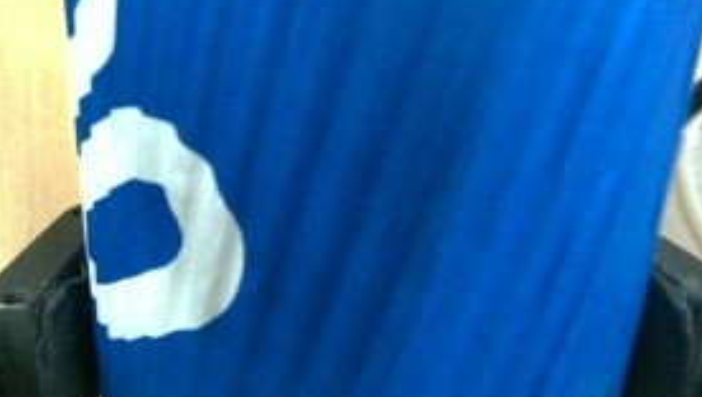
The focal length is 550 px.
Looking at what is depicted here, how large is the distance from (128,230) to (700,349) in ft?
0.217

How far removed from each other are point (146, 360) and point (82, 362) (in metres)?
0.019

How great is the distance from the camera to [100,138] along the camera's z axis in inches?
2.07

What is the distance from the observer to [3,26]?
0.181m

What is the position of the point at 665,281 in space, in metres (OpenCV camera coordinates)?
(0.038, 0.010, 0.072)

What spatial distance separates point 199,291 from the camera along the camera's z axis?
0.173 feet

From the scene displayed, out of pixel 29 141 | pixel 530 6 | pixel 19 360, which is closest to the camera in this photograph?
pixel 530 6

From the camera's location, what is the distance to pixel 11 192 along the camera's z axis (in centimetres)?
15.5

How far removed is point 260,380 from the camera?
0.176ft

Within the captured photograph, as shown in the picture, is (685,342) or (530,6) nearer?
(530,6)

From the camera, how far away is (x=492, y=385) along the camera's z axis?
54mm

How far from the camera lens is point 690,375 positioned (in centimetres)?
7.0

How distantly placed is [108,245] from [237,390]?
0.020 m

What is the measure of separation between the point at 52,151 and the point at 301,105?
151 millimetres

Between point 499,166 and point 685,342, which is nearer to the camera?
point 499,166

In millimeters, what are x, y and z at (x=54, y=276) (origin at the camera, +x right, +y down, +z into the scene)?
(-37, 10, 66)

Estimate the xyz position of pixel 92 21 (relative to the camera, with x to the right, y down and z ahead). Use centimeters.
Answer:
(-2.4, -1.6, 4.8)

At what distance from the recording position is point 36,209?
15.5cm

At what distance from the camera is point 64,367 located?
0.066 meters

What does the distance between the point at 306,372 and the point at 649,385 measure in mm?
49

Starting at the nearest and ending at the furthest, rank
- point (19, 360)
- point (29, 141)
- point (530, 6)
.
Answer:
1. point (530, 6)
2. point (19, 360)
3. point (29, 141)
